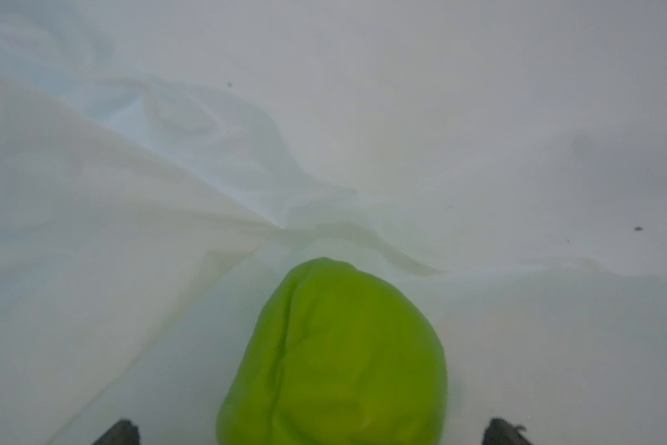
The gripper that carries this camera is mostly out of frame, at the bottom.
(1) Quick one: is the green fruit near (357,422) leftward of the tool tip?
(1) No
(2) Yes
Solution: 1
